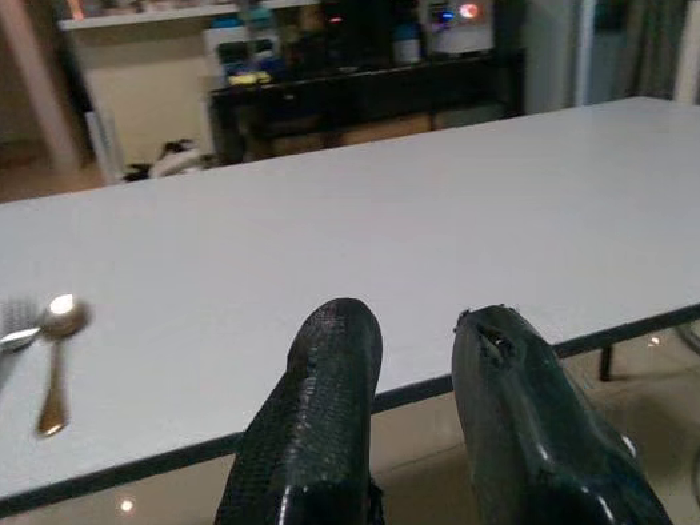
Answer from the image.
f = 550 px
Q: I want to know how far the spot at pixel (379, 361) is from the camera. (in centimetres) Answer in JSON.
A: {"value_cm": 8.8}
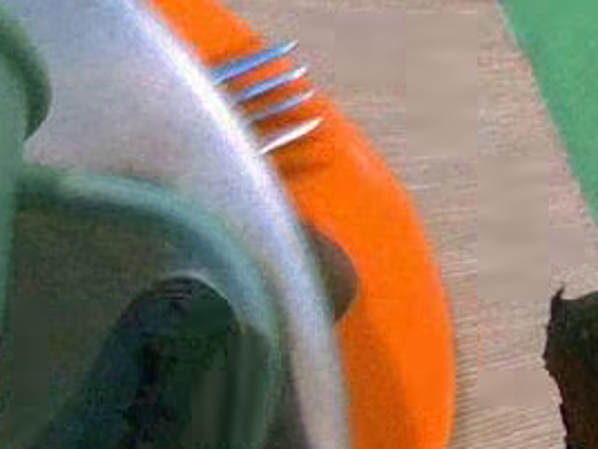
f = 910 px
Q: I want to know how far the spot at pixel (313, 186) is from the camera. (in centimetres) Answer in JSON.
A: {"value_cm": 19.5}
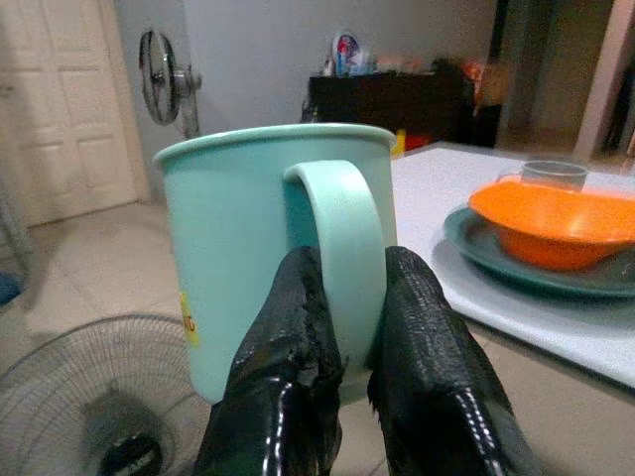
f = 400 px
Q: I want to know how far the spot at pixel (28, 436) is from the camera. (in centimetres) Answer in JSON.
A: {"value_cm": 60.7}
